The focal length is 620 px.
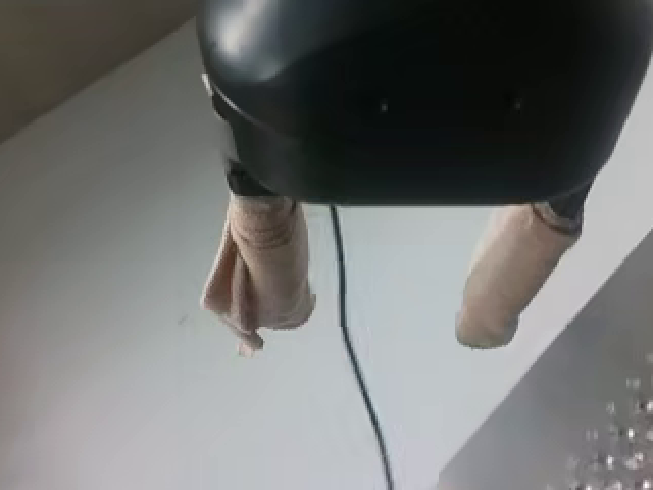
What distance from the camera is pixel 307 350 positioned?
123.1cm

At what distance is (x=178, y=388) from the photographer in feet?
4.055

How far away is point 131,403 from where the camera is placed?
123.7 centimetres

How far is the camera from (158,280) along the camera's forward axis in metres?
1.451

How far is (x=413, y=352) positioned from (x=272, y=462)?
33.4 centimetres

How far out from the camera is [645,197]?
1302 millimetres

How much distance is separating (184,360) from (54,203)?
755mm

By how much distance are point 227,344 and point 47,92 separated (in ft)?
4.083

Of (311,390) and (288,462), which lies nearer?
(288,462)

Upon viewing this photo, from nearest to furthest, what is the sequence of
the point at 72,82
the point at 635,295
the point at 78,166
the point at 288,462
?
the point at 635,295
the point at 288,462
the point at 78,166
the point at 72,82

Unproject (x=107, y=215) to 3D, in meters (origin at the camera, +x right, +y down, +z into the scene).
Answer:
(-0.575, -0.077, 1.666)

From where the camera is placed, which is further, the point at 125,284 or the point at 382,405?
the point at 125,284

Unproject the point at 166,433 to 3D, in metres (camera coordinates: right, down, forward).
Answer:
(-0.300, 0.355, 1.174)

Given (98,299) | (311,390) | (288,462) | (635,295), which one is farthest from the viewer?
(98,299)

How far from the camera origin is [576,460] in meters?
0.316

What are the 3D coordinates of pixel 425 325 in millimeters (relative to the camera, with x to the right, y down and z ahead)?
(199, 162, 1230)

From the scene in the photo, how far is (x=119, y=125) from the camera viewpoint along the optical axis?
77.11 inches

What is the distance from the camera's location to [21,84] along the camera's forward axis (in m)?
2.000

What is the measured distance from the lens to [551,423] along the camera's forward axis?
33.4 centimetres

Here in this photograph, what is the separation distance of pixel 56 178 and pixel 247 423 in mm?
1076

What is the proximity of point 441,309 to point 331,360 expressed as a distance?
0.248 meters

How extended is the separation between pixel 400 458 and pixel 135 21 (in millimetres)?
1722

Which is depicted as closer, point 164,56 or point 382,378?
point 382,378
